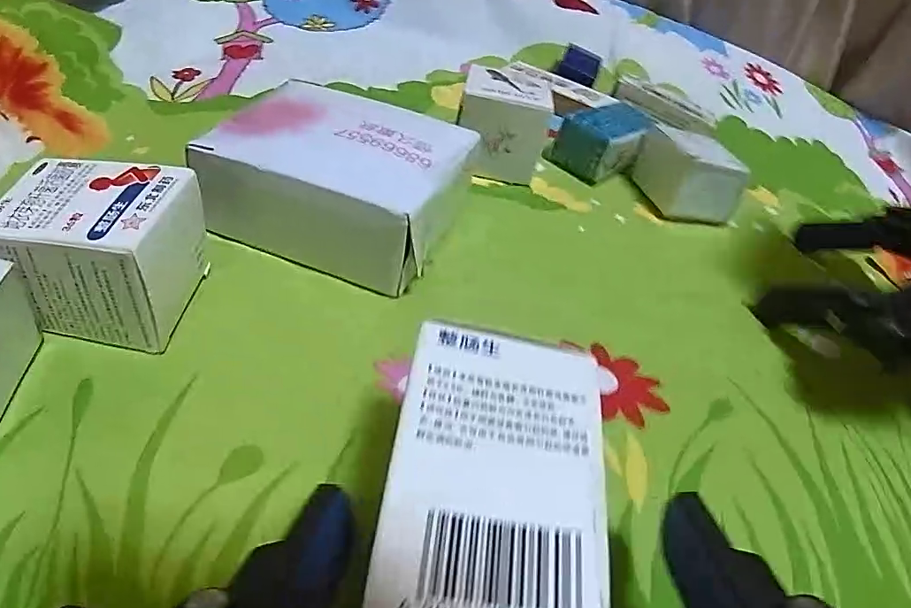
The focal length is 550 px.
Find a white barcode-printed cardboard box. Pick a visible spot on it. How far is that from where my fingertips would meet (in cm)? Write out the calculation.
Where the fingertips would meet: at (503, 493), depth ~ 13.1 cm
White barcode-printed cardboard box: at (487, 568), depth ~ 8.1 cm
Ahead = object depth - fingertip depth = 8.1 - 13.1 = -5.0 cm
Right of the fingertips ~ -0.2 cm
Down from the fingertips ~ -0.1 cm
Straight-line distance = sqrt(ahead**2 + right**2 + down**2) = sqrt((-5.0)**2 + (-0.2)**2 + (-0.1)**2) = 5.0 cm
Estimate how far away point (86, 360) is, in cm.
12.7
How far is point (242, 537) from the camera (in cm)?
11.2
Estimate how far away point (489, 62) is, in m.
0.357
